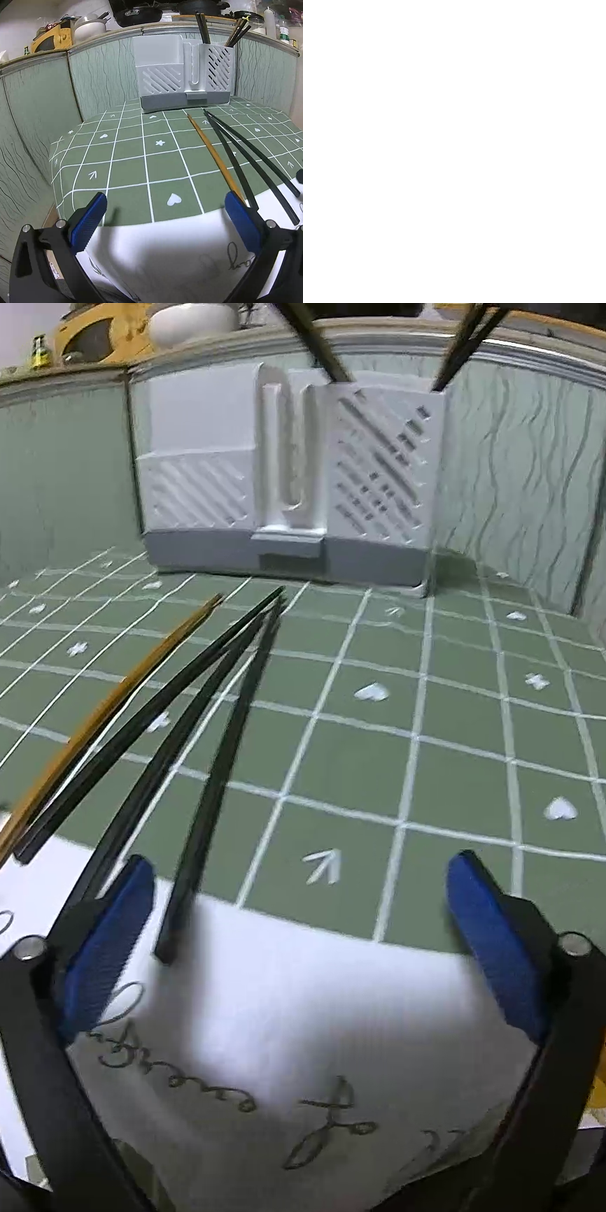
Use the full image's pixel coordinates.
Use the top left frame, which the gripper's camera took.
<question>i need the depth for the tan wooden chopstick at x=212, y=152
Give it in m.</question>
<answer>0.183 meters</answer>
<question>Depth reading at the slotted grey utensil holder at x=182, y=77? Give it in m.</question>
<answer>0.283 meters</answer>
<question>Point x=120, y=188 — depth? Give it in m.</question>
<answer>0.158 meters</answer>
